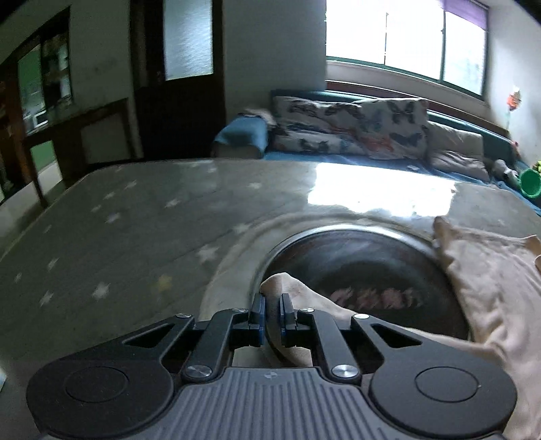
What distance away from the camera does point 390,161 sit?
1.456 m

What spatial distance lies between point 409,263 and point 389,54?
2.718 m

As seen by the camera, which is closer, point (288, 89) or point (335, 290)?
point (335, 290)

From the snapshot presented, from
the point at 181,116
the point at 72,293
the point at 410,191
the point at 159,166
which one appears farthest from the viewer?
the point at 181,116

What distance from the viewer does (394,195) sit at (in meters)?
0.387

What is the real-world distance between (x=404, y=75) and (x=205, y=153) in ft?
7.053

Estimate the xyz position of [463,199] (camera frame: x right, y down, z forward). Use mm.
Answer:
(392, -76, 396)

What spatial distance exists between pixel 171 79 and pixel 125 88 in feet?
1.463

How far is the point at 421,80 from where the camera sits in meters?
1.844

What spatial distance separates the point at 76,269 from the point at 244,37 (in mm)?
1947

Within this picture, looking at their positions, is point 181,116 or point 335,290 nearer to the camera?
point 335,290

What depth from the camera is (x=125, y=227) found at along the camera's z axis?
31.0 centimetres

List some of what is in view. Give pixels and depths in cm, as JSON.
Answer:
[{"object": "round dark cooktop", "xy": [365, 271], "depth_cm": 25.5}]

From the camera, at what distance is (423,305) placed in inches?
8.40

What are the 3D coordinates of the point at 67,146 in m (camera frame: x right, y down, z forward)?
(-2.313, -1.019, 1.973)

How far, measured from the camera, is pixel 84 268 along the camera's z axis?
242 mm

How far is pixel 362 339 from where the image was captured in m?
0.085

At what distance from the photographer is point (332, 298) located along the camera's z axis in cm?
22.7
